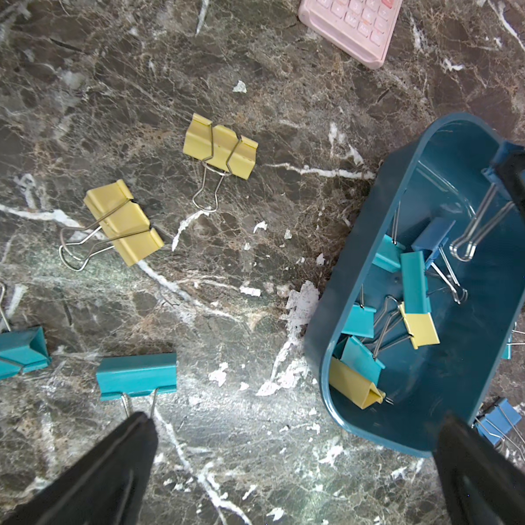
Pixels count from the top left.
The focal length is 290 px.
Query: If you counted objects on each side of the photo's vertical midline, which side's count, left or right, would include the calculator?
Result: Right.
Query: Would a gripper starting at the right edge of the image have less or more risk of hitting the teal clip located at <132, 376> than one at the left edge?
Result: Less.
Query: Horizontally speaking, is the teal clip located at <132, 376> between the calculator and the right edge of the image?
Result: No.
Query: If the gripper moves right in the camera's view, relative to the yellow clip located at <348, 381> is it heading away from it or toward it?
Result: Toward it.
